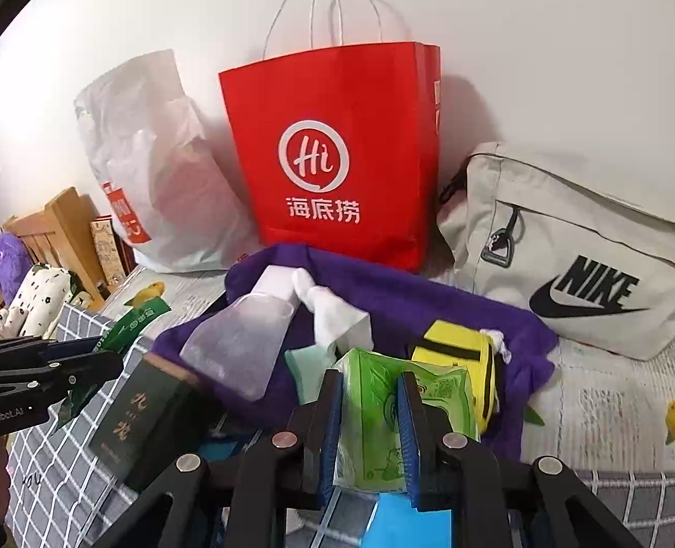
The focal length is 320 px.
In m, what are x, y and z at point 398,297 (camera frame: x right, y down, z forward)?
(0.068, 0.026, 0.348)

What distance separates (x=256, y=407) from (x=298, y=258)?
20.2 cm

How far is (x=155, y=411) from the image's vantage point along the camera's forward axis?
21.3 centimetres

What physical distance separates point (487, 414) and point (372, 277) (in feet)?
0.657

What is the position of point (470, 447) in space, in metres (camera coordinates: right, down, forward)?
(0.033, 0.044, 0.066)

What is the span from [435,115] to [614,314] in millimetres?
293

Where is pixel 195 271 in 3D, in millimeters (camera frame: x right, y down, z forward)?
(-213, -7, 439)

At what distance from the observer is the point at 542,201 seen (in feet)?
0.830

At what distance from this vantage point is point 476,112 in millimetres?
338

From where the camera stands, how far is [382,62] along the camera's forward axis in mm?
235

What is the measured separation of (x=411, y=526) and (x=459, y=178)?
364mm

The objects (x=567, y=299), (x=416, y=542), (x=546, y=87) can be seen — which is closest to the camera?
(x=416, y=542)

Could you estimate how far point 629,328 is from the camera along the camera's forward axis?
0.730 feet

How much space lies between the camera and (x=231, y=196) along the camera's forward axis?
423 mm

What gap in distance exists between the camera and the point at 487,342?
256 mm

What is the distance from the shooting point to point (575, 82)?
0.834 feet

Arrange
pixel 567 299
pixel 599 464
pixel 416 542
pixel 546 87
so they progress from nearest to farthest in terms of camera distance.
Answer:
pixel 416 542 → pixel 599 464 → pixel 567 299 → pixel 546 87

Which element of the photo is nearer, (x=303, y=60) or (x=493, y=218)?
(x=303, y=60)

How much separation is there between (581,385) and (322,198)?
1.147ft

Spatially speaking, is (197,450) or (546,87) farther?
(546,87)

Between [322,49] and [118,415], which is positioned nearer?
[118,415]

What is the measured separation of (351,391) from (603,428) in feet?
0.917

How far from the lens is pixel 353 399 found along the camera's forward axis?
0.346 feet
